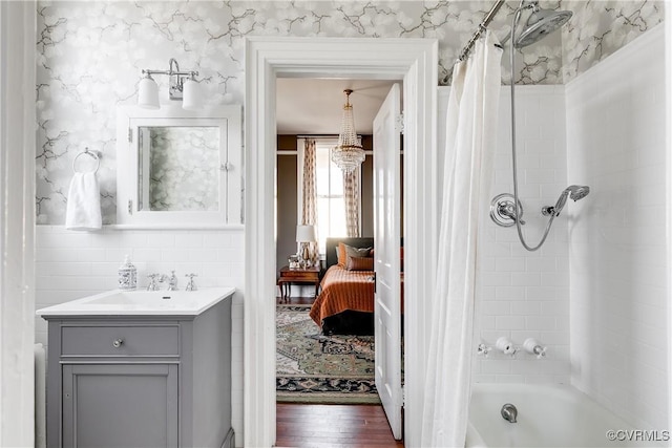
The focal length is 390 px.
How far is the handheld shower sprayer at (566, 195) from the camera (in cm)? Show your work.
Endpoints: (543, 215), (586, 185)
Real size ≈ 24.7 cm
Size in the image = √((586 − 543)² + (215 − 185)²) = 52 px
Depth = focal length × real size / size in the image = 390 × 24.7 / 52 = 185.2 cm
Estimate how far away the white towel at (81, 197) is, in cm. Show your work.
Endpoints: (83, 171), (83, 230)
Real size ≈ 30.3 cm
Size in the image = 230 − 171 = 59 px
Depth = focal length × real size / size in the image = 390 × 30.3 / 59 = 200.3 cm
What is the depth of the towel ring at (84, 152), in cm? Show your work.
Endpoints: (73, 160), (101, 160)
Real size ≈ 15.3 cm
Size in the image = 101 − 73 = 28 px
Depth = focal length × real size / size in the image = 390 × 15.3 / 28 = 213.1 cm
